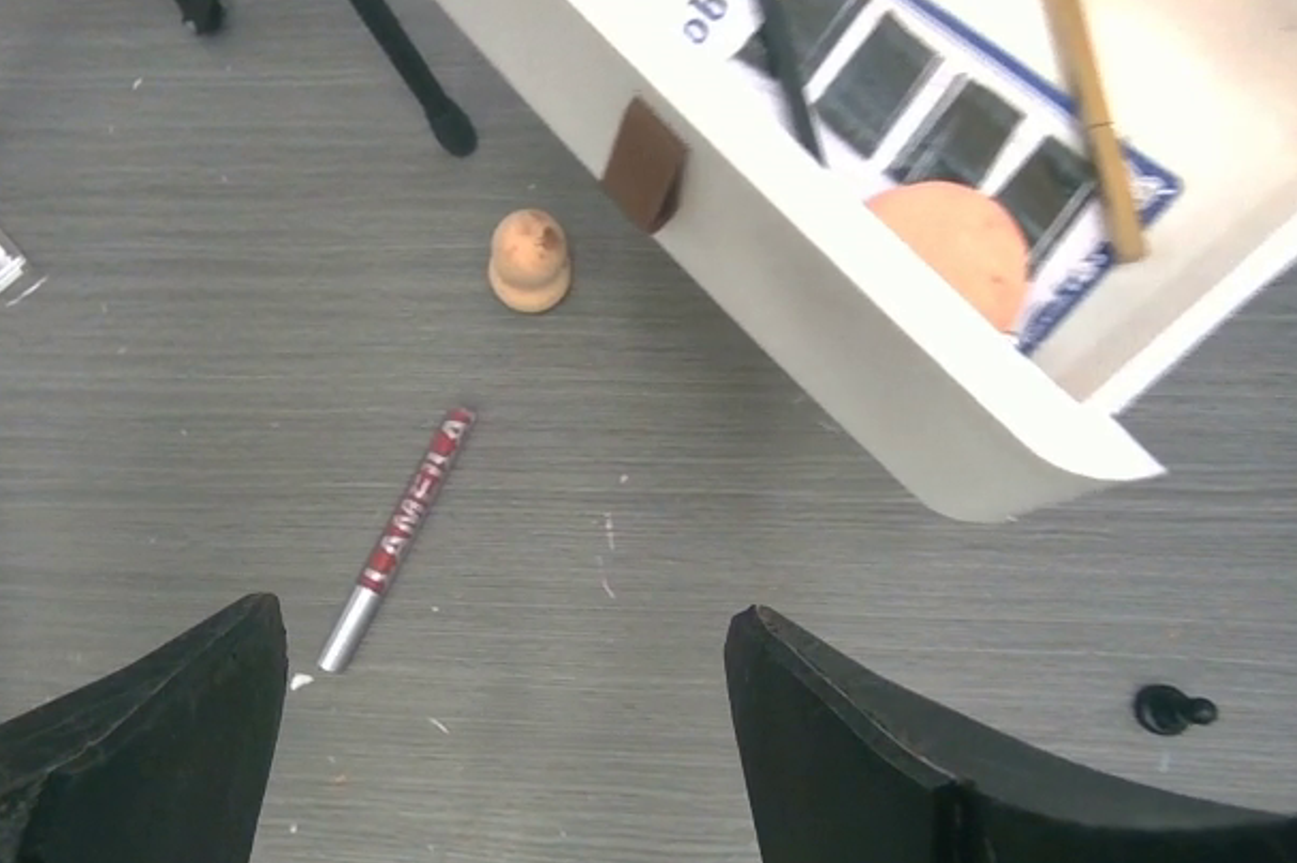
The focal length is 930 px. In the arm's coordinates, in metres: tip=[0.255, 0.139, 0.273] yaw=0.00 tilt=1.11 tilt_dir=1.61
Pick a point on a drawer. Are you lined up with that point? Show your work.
Drawer: at (1270, 84)
Where the gripper would land, going straight down: (561, 692)
Error right in the picture ≈ 0.213 m
Error up in the picture ≈ 0.165 m
Picture right, in the arm's axes = (cos(yaw), sin(yaw)) = (cos(0.00), sin(0.00)) = (1.000, 0.000)
Picture up, in the arm's axes = (-sin(yaw), cos(yaw)) = (0.000, 1.000)
Move = error right × picture right + error up × picture up = 0.213 × (1.000, 0.000) + 0.165 × (0.000, 1.000) = (0.213, 0.165) m
New position = tip + move = (0.255, 0.139) + (0.213, 0.165) = (0.468, 0.304) m
Distance to move = √(0.213² + 0.165²) = 0.269 m
Lined up (within 0.02 m)? 0.269 ≥ 0.02, so no
